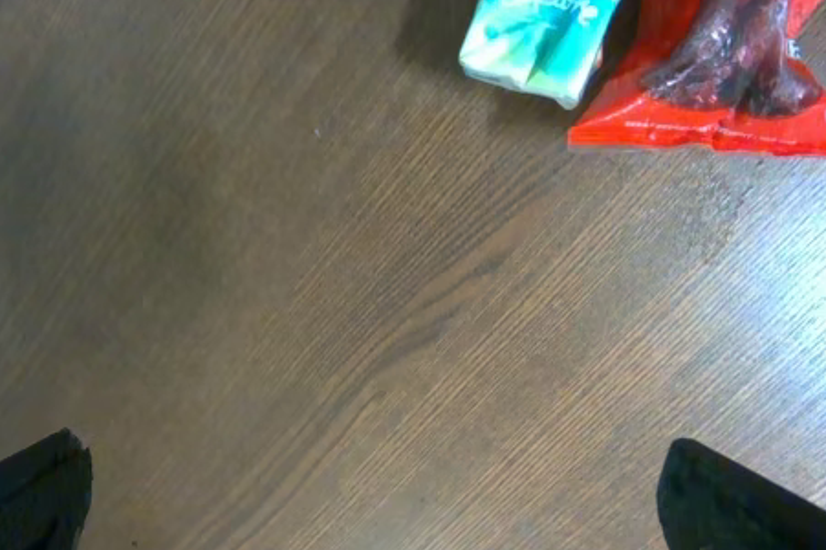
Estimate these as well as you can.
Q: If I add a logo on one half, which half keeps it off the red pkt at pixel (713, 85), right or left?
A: Left
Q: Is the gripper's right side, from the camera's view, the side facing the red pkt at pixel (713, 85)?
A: Yes
